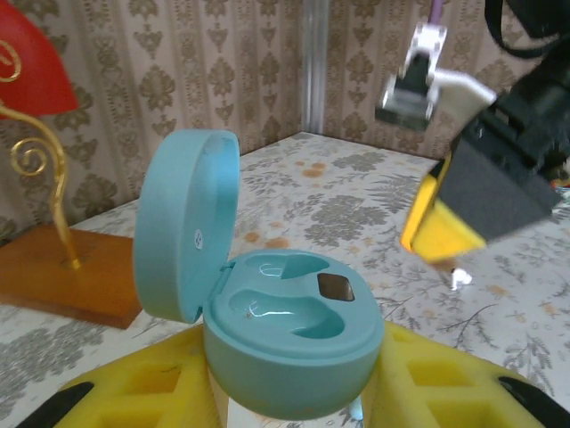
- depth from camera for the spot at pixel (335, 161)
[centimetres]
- 70.8 centimetres
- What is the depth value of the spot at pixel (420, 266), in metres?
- 0.413 metres
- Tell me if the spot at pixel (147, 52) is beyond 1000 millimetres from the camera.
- no
